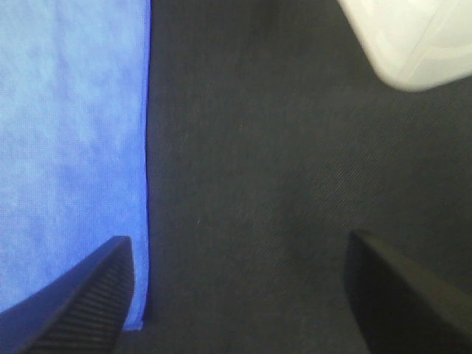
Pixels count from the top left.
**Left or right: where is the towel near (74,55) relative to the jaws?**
Left

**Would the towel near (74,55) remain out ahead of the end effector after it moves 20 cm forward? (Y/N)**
Y

